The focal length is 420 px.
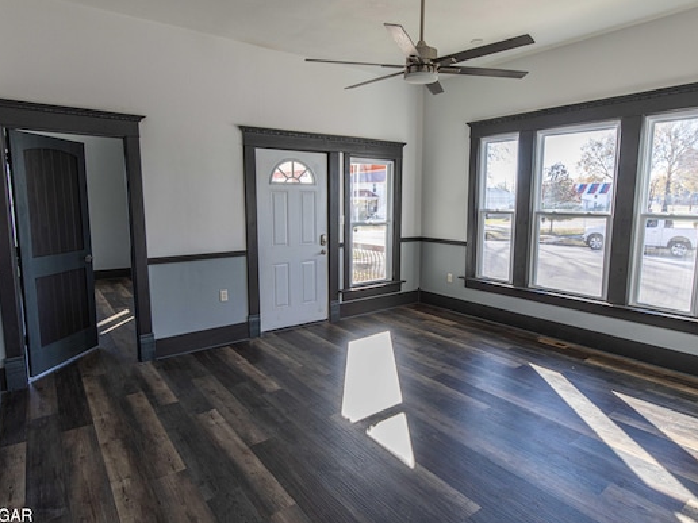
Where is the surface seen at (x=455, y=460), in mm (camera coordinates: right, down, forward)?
(630, 1174, 2504)

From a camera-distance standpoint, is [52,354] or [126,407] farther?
[52,354]

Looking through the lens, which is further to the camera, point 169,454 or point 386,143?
point 386,143

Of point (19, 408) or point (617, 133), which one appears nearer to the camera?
point (19, 408)

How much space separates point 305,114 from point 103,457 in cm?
365

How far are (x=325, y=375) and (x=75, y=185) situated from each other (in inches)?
117

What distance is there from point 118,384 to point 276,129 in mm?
2838

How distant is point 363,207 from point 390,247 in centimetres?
71

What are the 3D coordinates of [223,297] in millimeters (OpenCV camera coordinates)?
(-1289, 375, 4437)

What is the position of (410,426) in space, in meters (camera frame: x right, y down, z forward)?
(0.42, 1.12, 2.88)

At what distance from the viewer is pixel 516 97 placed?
461cm

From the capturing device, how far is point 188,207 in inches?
162

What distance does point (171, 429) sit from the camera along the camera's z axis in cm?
289

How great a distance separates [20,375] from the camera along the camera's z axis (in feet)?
11.5

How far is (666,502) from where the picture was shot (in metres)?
2.13

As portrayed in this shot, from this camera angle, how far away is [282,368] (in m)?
3.86

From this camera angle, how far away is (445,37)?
3.93m

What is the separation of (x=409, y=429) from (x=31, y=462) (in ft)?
7.43

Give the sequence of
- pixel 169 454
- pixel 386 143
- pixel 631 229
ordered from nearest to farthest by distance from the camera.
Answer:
pixel 169 454 < pixel 631 229 < pixel 386 143

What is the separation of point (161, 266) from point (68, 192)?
1099 millimetres

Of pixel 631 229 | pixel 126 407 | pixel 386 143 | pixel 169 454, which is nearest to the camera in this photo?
pixel 169 454

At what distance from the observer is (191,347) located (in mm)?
4284

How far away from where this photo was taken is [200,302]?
14.1 feet
